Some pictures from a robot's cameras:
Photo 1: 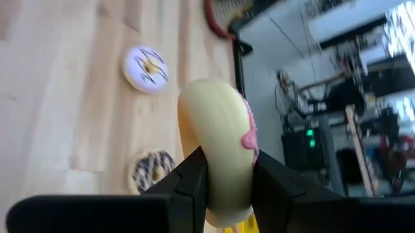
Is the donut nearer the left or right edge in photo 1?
Left
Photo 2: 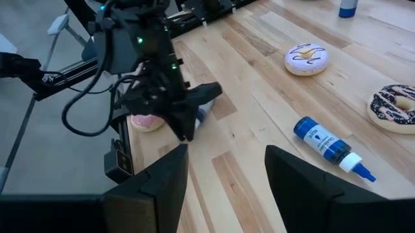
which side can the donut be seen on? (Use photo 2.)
Right
